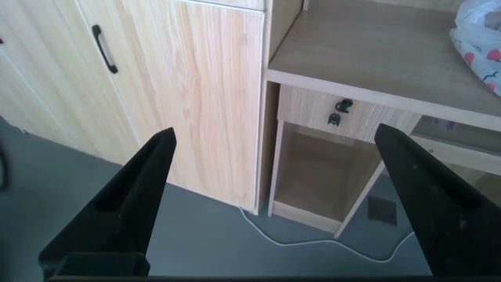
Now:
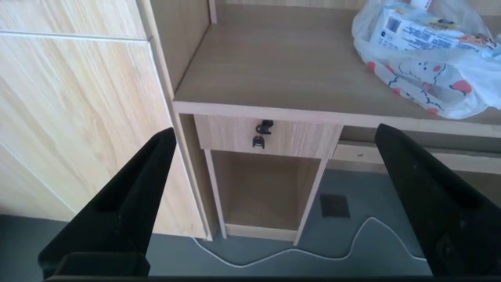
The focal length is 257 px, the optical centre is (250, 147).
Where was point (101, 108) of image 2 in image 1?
[203, 68]
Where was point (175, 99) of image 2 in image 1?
[269, 68]
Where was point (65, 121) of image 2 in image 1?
[170, 76]
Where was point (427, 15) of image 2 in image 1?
out of view
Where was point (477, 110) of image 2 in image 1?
out of view
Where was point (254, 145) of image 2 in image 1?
[329, 122]
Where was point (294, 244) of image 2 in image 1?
[335, 236]
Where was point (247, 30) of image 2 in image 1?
[336, 20]
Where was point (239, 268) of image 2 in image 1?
[279, 246]
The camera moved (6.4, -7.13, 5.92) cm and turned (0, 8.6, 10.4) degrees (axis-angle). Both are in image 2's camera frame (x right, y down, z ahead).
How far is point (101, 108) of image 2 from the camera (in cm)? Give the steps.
In image 1: (203, 68)
Lens distortion: small
Without the rotation = (203, 68) rotated by (0, -8.6, -10.4) degrees = (148, 78)
Disparity in x = 148 - 101 = 47 px
Pixels from centre = 148 - 250 = -102 px
Depth = (focal length * move right - pixels from centre * move ahead) / disparity = (257 * 6.4 - (-102) * 5.92) / 47 = (1644.8 - (-603.84)) / 47 = 2248.64 / 47 = 47.8 cm
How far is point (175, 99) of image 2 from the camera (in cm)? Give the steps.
In image 1: (269, 68)
Lens distortion: small
Without the rotation = (269, 68) rotated by (0, -8.6, -10.4) degrees = (216, 69)
Disparity in x = 216 - 175 = 41 px
Pixels from centre = 216 - 250 = -34 px
Depth = (focal length * move right - pixels from centre * move ahead) / disparity = (257 * 6.4 - (-34) * 5.92) / 41 = (1644.8 - (-201.28)) / 41 = 1846.08 / 41 = 45.0 cm
